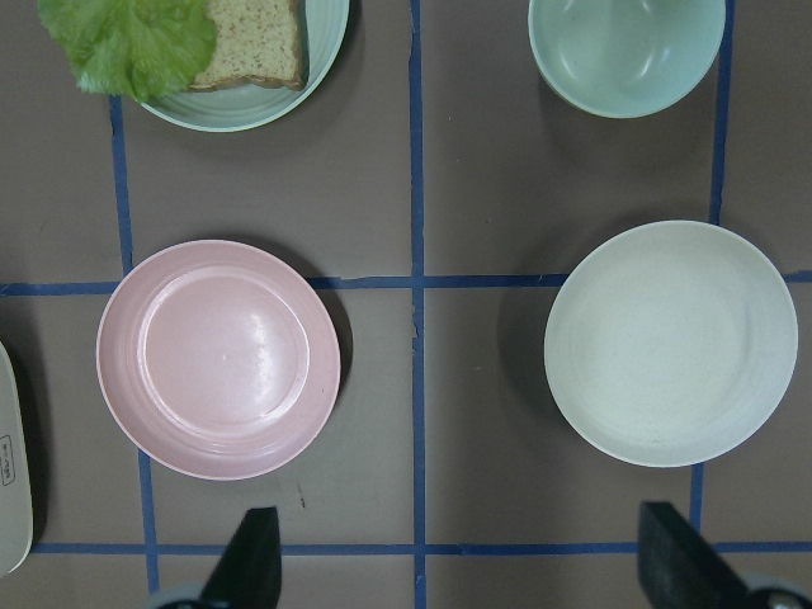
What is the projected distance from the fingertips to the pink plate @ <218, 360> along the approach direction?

Around 340 millimetres to go.

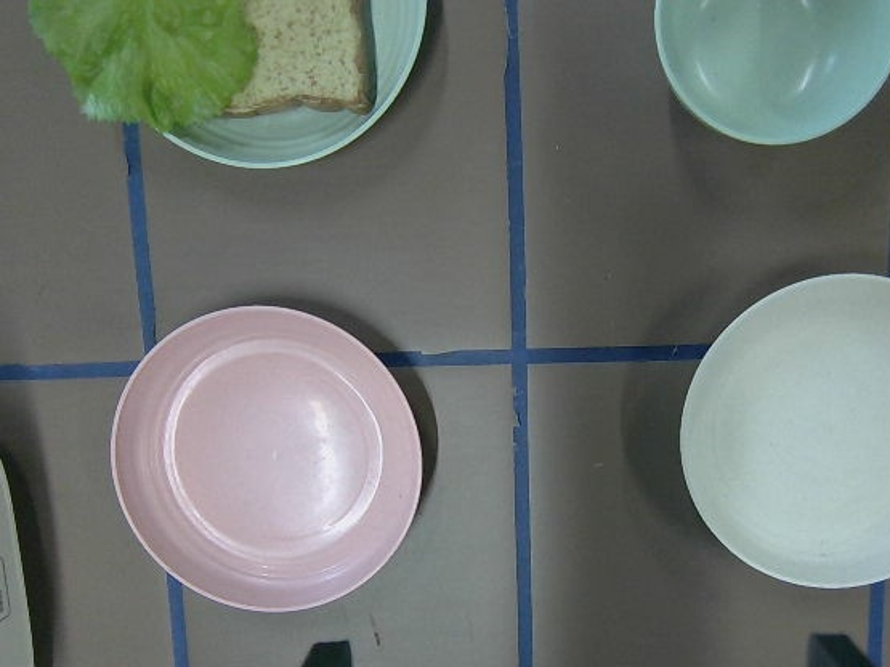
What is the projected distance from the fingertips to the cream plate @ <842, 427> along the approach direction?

Around 324 millimetres to go.

